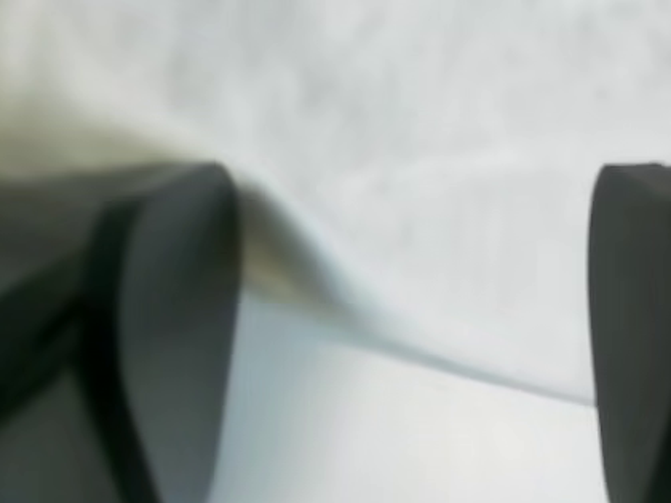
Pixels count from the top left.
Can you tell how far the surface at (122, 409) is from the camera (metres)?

0.085 metres

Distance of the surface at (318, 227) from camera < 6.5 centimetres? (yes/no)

no

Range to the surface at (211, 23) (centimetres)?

12.1 centimetres

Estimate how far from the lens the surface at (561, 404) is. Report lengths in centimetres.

13.5 centimetres

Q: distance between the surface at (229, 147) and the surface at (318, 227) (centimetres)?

1.6 centimetres

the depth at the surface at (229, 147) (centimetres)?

12.0 centimetres

